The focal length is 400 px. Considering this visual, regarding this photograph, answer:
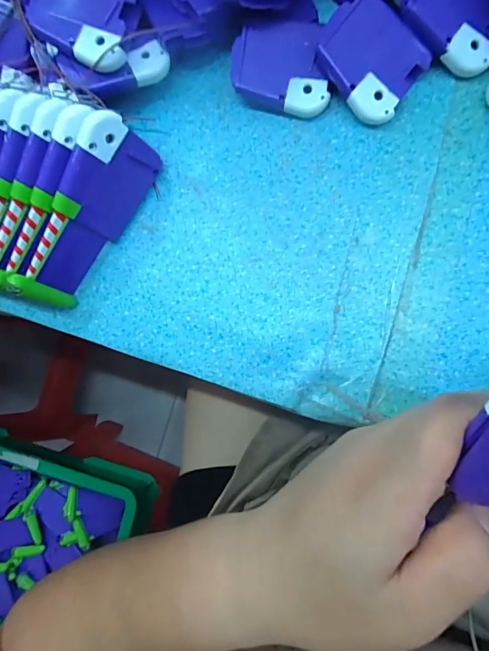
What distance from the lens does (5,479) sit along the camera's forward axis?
54.8 cm

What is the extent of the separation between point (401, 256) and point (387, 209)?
0.099ft

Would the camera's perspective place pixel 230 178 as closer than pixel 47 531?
Yes

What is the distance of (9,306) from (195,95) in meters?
0.194

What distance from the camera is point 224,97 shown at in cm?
25.8

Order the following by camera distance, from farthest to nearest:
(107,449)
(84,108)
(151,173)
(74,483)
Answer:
(107,449) > (74,483) > (151,173) > (84,108)

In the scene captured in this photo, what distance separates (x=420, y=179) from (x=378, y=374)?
118 mm

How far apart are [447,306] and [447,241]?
39 mm

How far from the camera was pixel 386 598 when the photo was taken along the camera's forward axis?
0.434ft

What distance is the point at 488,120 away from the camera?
0.223 meters

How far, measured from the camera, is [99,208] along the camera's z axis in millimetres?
246

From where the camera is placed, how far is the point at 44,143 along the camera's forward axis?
0.230 m

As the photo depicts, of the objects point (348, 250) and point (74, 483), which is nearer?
point (348, 250)

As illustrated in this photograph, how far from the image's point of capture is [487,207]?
0.221 m

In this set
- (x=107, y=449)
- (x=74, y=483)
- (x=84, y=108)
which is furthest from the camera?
(x=107, y=449)

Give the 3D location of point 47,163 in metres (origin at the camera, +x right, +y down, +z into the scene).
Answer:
(-0.114, -0.094, 0.230)

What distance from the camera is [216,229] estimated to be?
255 millimetres

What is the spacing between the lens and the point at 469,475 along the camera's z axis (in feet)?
0.446

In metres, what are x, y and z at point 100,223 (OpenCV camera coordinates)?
(-0.091, -0.065, 0.253)

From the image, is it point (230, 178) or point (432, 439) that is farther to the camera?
point (230, 178)

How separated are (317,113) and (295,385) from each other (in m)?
0.169

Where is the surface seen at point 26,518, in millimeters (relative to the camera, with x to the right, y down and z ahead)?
(-278, 246, 532)

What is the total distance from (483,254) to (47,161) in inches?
10.09
